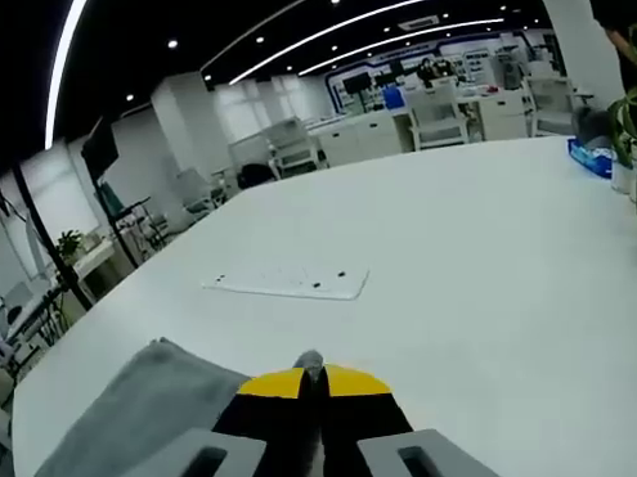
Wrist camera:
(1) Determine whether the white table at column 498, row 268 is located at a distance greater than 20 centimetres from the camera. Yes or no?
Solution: yes
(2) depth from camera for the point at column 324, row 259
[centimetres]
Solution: About 39.3 centimetres from the camera.
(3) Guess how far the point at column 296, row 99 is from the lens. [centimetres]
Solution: 598.2 centimetres from the camera.
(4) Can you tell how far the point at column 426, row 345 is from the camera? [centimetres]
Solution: That's 20.3 centimetres.
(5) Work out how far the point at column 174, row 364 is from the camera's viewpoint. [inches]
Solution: Close to 10.9 inches.
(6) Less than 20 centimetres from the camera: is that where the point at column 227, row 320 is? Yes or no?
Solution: no
